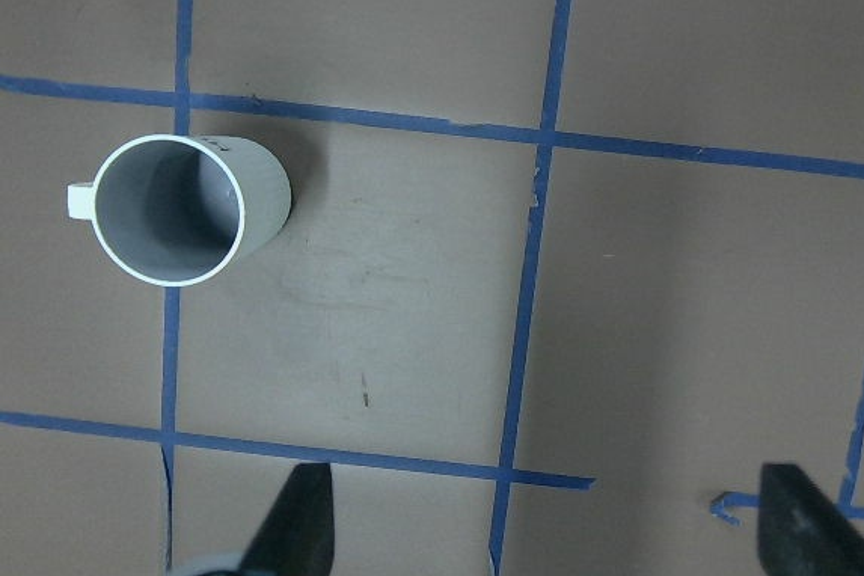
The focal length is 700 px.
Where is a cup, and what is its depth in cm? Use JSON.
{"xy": [178, 205], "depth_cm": 46.1}
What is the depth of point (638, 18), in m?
0.446
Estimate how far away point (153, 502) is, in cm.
50.6
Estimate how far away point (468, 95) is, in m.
0.456
